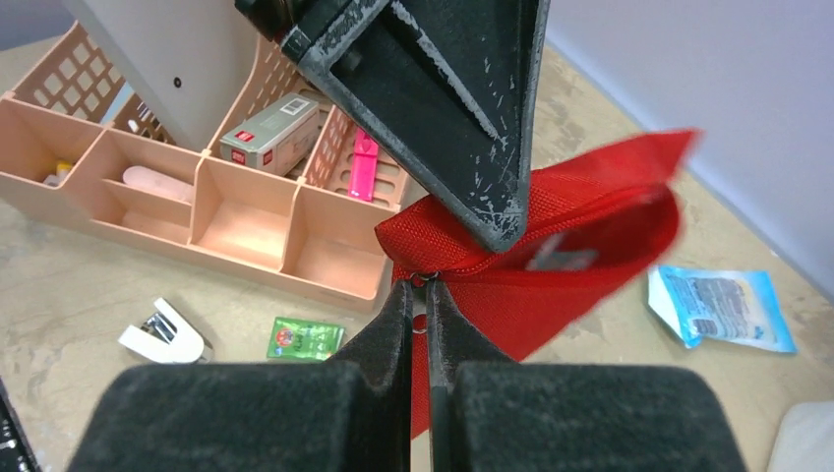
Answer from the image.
distance camera the red pouch seen at (603, 204)
Answer in centimeters. Tell me briefly. Answer: Somewhere near 13.8 cm.
Is the red pouch seen at (603, 204) positioned to the left or right of the gripper in this frame? Tell me briefly. Answer: Going by the photo, right.
